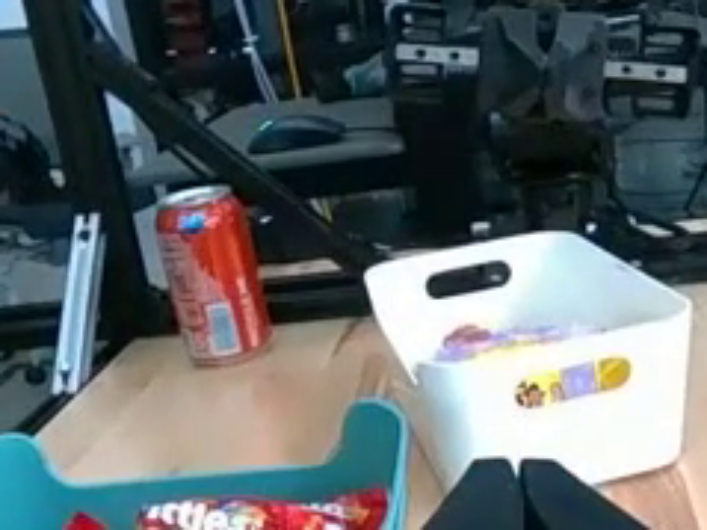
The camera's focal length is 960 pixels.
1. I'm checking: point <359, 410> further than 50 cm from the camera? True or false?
false
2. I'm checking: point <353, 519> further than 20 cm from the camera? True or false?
true
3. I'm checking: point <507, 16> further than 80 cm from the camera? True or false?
false
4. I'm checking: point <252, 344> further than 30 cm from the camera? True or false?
true
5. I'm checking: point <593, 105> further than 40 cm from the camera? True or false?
true
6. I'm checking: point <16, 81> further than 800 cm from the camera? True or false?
false
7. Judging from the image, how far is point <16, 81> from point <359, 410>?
331 cm
